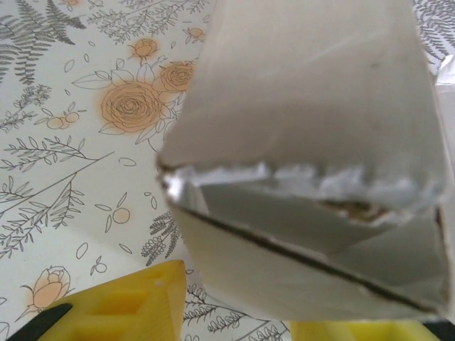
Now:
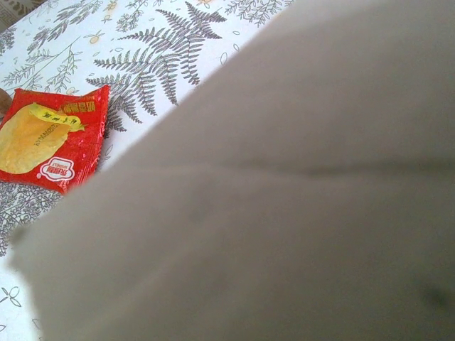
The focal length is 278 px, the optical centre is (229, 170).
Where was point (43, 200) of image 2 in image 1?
out of view
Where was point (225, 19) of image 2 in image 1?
[86, 27]
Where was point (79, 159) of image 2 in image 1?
out of view
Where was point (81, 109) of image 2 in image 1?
out of view
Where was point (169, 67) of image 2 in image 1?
[1, 59]
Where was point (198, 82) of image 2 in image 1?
[32, 82]
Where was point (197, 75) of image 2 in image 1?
[32, 75]
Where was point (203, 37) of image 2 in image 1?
[54, 38]
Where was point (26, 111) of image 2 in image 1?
out of view
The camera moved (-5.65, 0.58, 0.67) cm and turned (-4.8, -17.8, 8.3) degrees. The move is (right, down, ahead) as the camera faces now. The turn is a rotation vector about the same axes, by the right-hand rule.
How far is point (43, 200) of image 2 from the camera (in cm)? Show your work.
Same point in image 1: out of view, so can't triangulate
Depth by eye ≈ 19.8 cm
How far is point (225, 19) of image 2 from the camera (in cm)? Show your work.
Same point in image 1: (86, 27)
Lens distortion: small
Without the rotation = (86, 27) rotated by (4.8, 17.8, -8.3) degrees = (160, 29)
Parallax in x = 160 − 225 = -65 px
Pixels from centre = 160 − 229 = -69 px
Depth = (focal length × move right − pixels from centre × move ahead) / parallax = (278 × (-5.65) − (-69) × 0.67) / (-65) = (-1570.7 − (-46.23)) / (-65) = -1524.47 / (-65) = 23.5 cm
